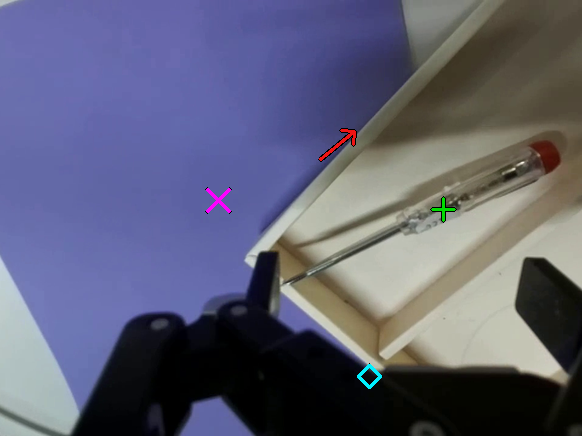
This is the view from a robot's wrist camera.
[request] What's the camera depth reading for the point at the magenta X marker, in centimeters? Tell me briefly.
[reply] Depth: 24.4 centimeters.
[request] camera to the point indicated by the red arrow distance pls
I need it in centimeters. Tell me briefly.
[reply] Looks like 21.6 centimeters.
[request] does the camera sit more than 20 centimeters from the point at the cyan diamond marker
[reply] no
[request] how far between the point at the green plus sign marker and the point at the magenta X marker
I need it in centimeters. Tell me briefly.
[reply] My estimate is 11.7 centimeters.
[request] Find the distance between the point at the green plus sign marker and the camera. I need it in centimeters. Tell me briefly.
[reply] About 20.7 centimeters from the camera.
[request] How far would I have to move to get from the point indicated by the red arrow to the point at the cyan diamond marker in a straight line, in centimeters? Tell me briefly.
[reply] They're about 15.1 centimeters apart.
